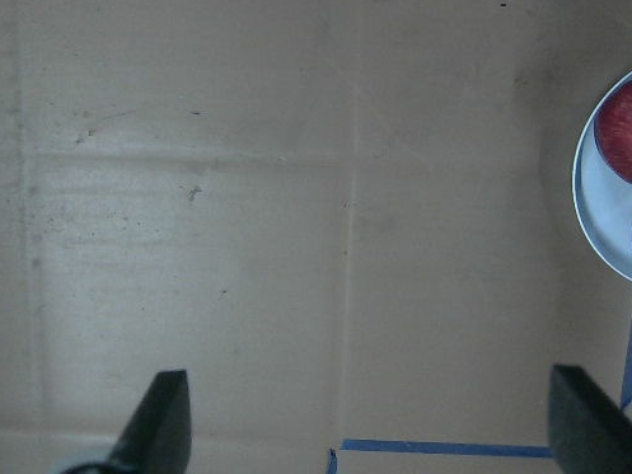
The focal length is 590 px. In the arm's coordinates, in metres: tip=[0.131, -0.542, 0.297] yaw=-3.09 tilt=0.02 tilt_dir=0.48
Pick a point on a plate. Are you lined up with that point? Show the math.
Plate: pixel (608, 201)
Spot straight below the gripper: (346, 205)
Error right in the picture ≈ 0.199 m
Error up in the picture ≈ 0.001 m
Picture right, in the arm's axes = (cos(yaw), sin(yaw)) = (cos(-3.09), sin(-3.09)) = (-0.999, -0.052)
Picture up, in the arm's axes = (-sin(yaw), cos(yaw)) = (0.052, -0.999)
Move = error right · picture right + error up · picture up = 0.199 · (-0.999, -0.052) + 0.001 · (0.052, -0.999) = (-0.199, -0.011) m
Target = tip + move = (0.131, -0.542) + (-0.199, -0.011) = (-0.068, -0.553) m
Distance to move = √((-0.199)² + (-0.011)²) = 0.199 m
Lined up (within 0.02 m)? 0.199 ≥ 0.02, so no
